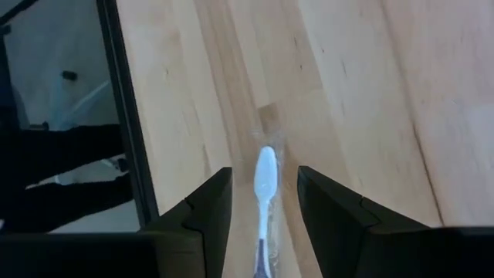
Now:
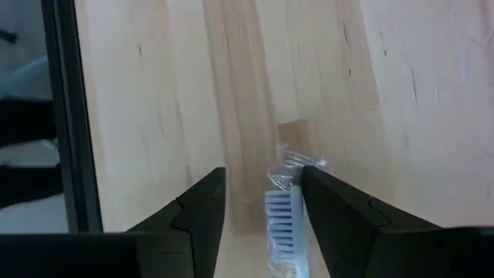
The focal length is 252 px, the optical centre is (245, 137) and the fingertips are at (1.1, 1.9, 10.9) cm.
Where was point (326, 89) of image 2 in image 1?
[287, 81]
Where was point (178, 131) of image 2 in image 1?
[197, 125]
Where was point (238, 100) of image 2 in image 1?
[231, 95]
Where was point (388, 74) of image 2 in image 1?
[327, 64]
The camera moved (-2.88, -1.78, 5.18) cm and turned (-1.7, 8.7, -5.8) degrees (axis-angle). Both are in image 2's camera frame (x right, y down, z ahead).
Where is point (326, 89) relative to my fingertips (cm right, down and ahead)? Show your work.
Match in image 1: (287, 81)
Lens distortion: small
Corrected for the turn = (287, 81) rotated by (1.7, -8.7, 5.8) degrees = (254, 77)
Disparity in x = 254 - 326 = -72 px
Pixels from centre = 254 - 245 = 9 px
Depth = (focal length * move right - pixels from centre * move ahead) / disparity = (252 * (-2.88) - 9 * 5.18) / (-72) = (-725.76 - 46.62) / (-72) = -772.38 / (-72) = 10.7 cm
Right of the camera = (x - centre x) * depth / focal length = (326 - 245) * 10.7 / 252 = 3.4 cm
Down from the camera = (y - centre y) * depth / focal length = (89 - 137) * 10.7 / 252 = -2.0 cm
Offset = (right, down, depth) - fingertips = (3.4, -2.0, 10.7) - (1.1, 1.9, 10.9) = (2.3, -3.9, -0.2) cm
Between the fingers? no
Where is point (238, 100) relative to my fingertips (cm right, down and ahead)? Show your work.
Match in image 1: (231, 95)
Lens distortion: small
Corrected for the turn = (231, 95) rotated by (1.7, -8.7, 5.8) degrees = (197, 83)
Disparity in x = 197 - 238 = -41 px
Pixels from centre = 197 - 245 = -48 px
Depth = (focal length * move right - pixels from centre * move ahead) / disparity = (252 * (-2.88) - (-48) * 5.18) / (-41) = (-725.76 - (-248.64)) / (-41) = -477.12 / (-41) = 11.6 cm
Right of the camera = (x - centre x) * depth / focal length = (238 - 245) * 11.6 / 252 = -0.3 cm
Down from the camera = (y - centre y) * depth / focal length = (100 - 137) * 11.6 / 252 = -1.7 cm
Offset = (right, down, depth) - fingertips = (-0.3, -1.7, 11.6) - (1.1, 1.9, 10.9) = (-1.4, -3.6, 0.7) cm
Between the fingers? no
